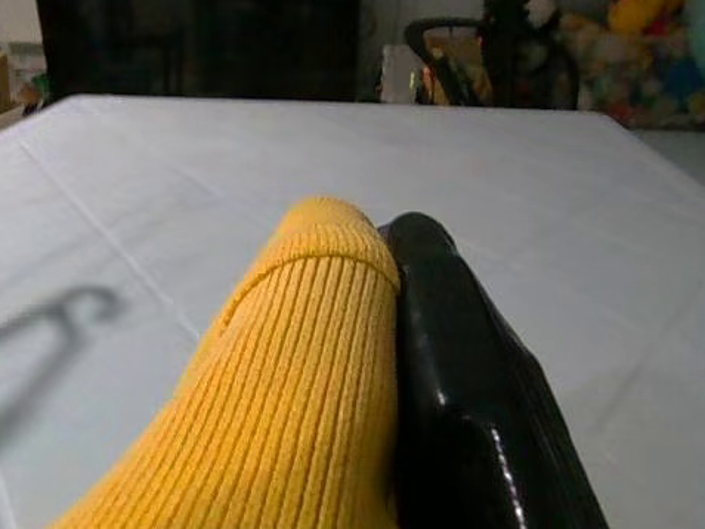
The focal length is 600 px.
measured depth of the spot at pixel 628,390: 29.6 cm.
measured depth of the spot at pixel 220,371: 6.3 cm.
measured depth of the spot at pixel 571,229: 46.1 cm.
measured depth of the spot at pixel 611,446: 26.3 cm.
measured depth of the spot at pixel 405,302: 7.3 cm.
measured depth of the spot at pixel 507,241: 43.5 cm.
